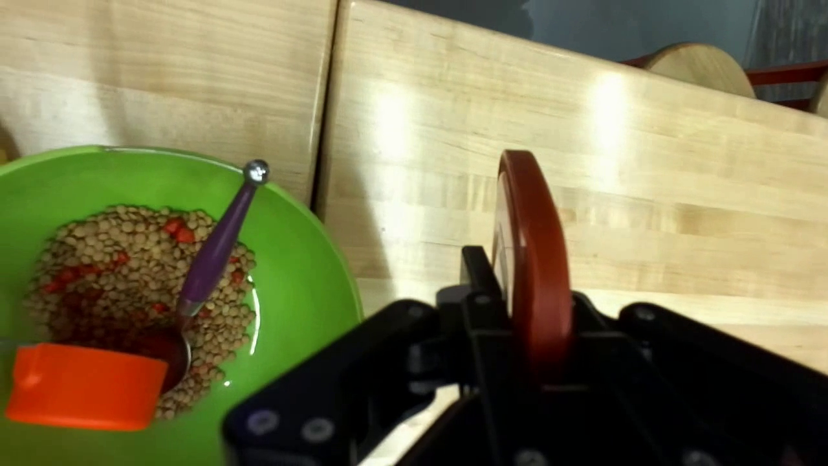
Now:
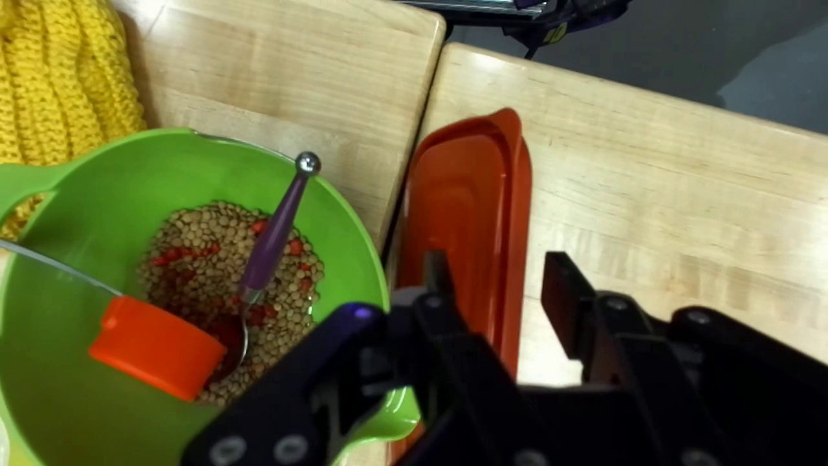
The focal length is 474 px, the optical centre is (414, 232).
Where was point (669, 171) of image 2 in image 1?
[553, 117]
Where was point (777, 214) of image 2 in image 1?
[629, 145]
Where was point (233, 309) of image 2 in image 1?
[161, 318]
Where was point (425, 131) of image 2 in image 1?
[335, 96]
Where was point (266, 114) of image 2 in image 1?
[147, 90]
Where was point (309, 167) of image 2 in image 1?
[259, 176]
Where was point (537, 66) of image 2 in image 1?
[436, 20]
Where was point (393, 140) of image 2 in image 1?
[304, 110]
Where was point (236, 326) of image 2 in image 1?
[174, 338]
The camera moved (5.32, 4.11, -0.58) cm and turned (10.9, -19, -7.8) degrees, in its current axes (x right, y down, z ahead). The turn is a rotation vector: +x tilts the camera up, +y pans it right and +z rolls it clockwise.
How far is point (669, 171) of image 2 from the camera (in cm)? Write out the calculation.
Match in image 1: (553, 117)
Lens distortion: small
Without the rotation = (553, 117) rotated by (-10.9, 19, 7.8) degrees = (754, 233)
Disparity in x = 754 − 669 = 85 px
Pixels from centre = 754 − 414 = 340 px
Depth = (focal length × move right − pixels from centre × move ahead) ÷ disparity = (474 × 5.32 − 340 × (-0.58)) ÷ 85 = (2521.68 − (-197.2)) ÷ 85 = 2718.88 ÷ 85 = 32.0 cm
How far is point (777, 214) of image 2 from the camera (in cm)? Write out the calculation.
Match in image 1: (629, 145)
Lens distortion: small
Without the rotation = (629, 145) rotated by (-10.9, 19, 7.8) degrees = (864, 276)
Disparity in x = 864 − 777 = 87 px
Pixels from centre = 864 − 414 = 450 px
Depth = (focal length × move right − pixels from centre × move ahead) ÷ disparity = (474 × 5.32 − 450 × (-0.58)) ÷ 87 = (2521.68 − (-261)) ÷ 87 = 2782.68 ÷ 87 = 32.0 cm
